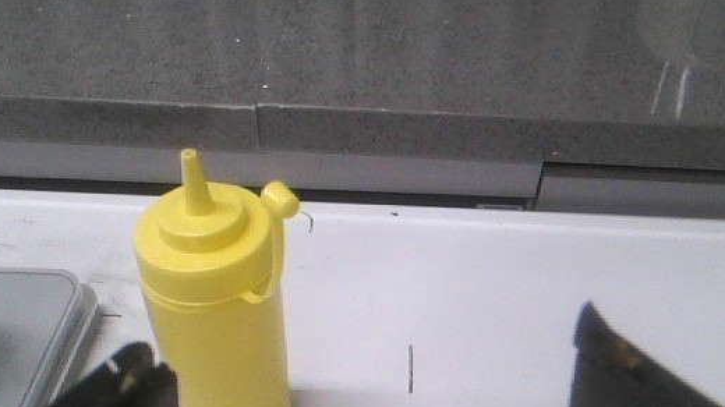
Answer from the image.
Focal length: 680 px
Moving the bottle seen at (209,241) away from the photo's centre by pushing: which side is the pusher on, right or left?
right
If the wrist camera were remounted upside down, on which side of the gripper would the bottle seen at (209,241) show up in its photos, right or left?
right
